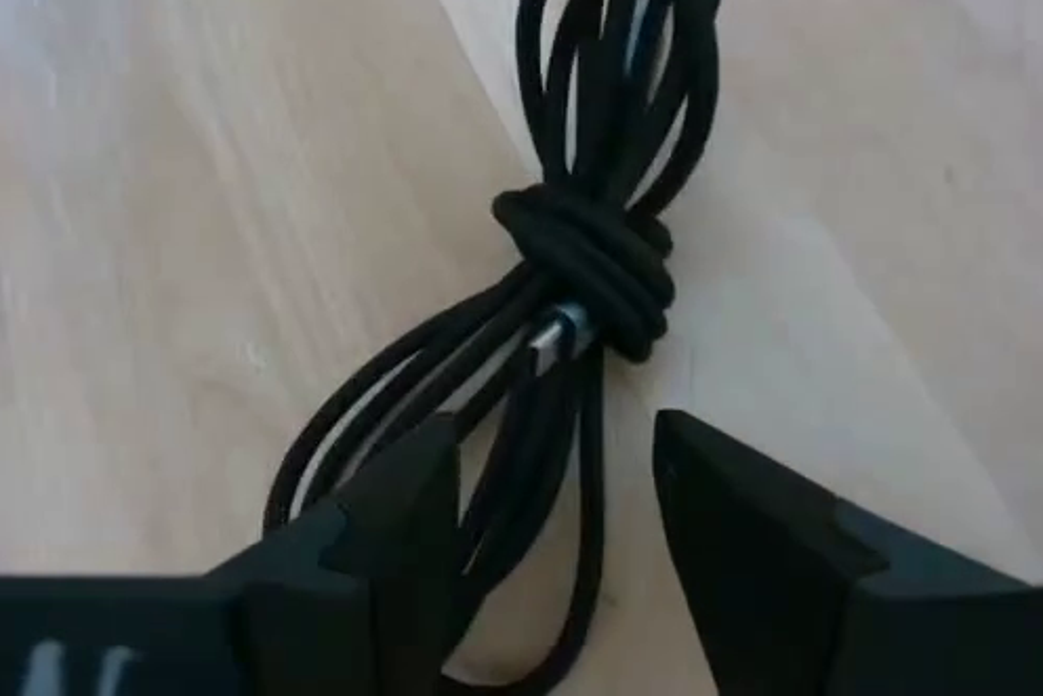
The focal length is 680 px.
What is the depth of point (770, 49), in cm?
14.6
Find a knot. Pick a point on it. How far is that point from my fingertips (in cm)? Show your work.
Where the fingertips would meet: pixel (556, 437), depth ≈ 10.9 cm
Knot: pixel (600, 247), depth ≈ 11.3 cm
Ahead = object depth - fingertip depth = 11.3 - 10.9 = 0.4 cm
Right of the fingertips ≈ 0.8 cm
Down from the fingertips ≈ -3.1 cm
Distance = √(ahead² + right² + down²) = √(0.4² + 0.8² + (-3.1)²) = 3.2 cm
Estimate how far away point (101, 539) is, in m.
0.152
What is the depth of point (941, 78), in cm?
13.5
